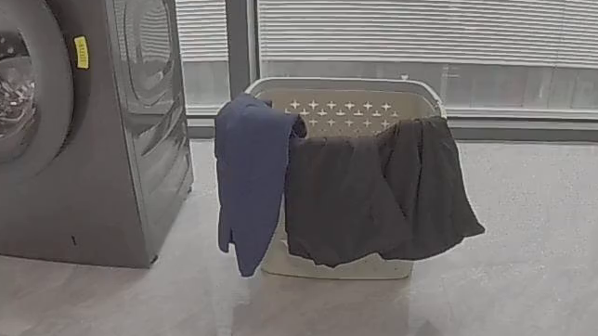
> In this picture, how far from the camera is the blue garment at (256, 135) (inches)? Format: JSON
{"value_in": 31.4}
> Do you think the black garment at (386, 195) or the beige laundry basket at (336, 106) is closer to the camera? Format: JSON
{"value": "black garment"}
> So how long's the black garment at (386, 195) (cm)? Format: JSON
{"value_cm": 31.3}
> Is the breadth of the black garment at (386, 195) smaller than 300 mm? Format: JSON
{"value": true}
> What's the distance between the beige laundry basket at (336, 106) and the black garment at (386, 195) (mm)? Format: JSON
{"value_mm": 308}
